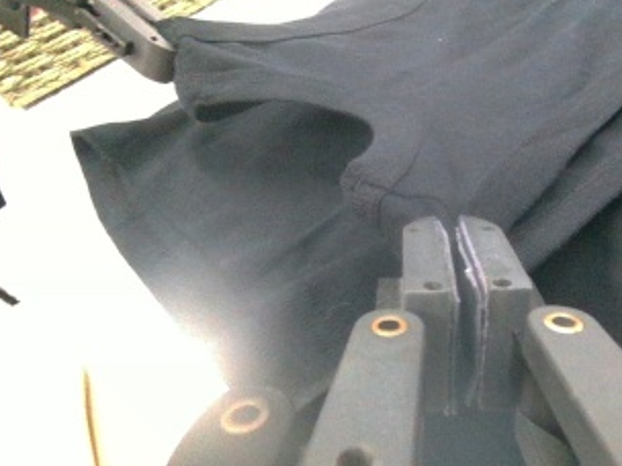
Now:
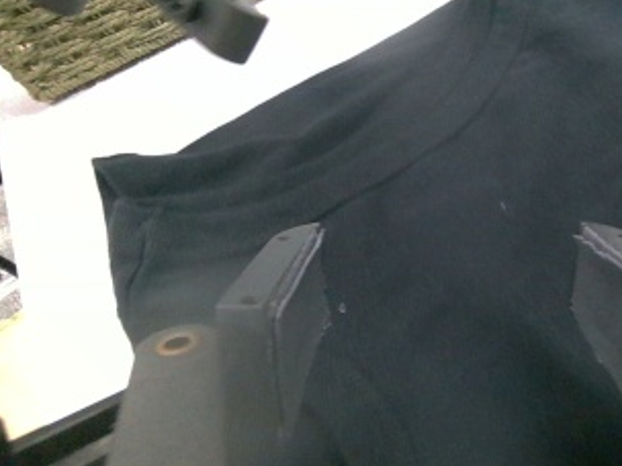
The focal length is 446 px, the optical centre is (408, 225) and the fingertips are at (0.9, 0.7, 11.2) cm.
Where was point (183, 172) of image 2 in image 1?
[141, 128]
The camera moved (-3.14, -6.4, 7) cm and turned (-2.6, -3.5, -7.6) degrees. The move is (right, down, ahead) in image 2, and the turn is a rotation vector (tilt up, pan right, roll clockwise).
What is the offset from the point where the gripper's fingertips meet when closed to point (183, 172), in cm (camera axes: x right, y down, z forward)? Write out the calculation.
Same point in image 1: (141, 128)
Lens distortion: small
Without the rotation = (141, 128) rotated by (2.6, 3.5, 7.6) degrees = (190, 78)
Disparity in y = 78 - 172 = -94 px
Pixels from centre = 78 - 225 = -147 px
Depth = (focal length * move down - pixels from centre * move ahead) / disparity = (446 * (-6.4) - (-147) * 7) / (-94) = (-2854.4 - (-1029)) / (-94) = -1825.4 / (-94) = 19.4 cm
Right of the camera = (x - centre x) * depth / focal length = (183 - 408) * 19.4 / 446 = -9.8 cm
Down from the camera = (y - centre y) * depth / focal length = (172 - 225) * 19.4 / 446 = -2.3 cm
Offset = (right, down, depth) - fingertips = (-9.8, -2.3, 19.4) - (0.9, 0.7, 11.2) = (-10.7, -3.0, 8.2) cm
Between the fingers? no
